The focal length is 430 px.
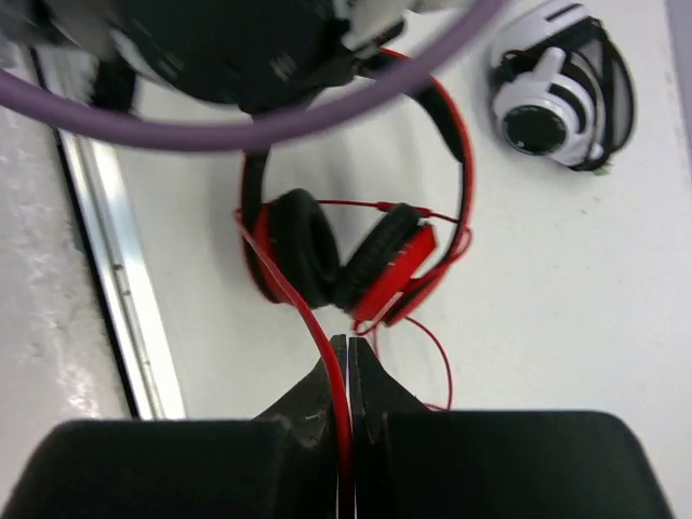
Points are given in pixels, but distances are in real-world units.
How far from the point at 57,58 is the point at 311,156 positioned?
0.218m

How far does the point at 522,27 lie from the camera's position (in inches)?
15.63

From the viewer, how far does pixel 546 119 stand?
404 mm

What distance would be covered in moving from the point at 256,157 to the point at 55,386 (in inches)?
9.74

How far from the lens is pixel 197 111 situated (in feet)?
1.214

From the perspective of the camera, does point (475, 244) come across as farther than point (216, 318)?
Yes

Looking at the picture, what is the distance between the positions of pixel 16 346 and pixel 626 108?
66.2cm

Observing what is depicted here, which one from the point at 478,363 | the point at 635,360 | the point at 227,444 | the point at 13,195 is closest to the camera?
the point at 227,444

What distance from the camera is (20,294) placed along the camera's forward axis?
1.076 feet

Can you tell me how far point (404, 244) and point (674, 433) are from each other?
1.859 feet

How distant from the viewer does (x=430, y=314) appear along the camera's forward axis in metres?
0.450

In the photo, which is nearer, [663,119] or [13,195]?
[13,195]

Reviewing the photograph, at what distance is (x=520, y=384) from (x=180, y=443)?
1.700 ft

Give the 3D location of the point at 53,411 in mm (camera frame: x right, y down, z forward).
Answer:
(-238, 119, 336)

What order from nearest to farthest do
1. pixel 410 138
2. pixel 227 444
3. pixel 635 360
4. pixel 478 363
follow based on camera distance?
1. pixel 227 444
2. pixel 410 138
3. pixel 478 363
4. pixel 635 360

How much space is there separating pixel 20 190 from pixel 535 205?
501 millimetres

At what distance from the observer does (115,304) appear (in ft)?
1.160

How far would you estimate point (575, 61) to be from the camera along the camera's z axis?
1.457 ft

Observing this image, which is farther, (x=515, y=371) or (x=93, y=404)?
(x=515, y=371)

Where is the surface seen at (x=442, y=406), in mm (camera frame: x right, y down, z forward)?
(99, 155, 458)

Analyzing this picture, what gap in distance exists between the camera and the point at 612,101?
0.455 meters

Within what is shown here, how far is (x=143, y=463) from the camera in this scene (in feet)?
0.112

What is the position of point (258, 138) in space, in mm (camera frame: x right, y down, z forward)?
(-23, -31, 106)
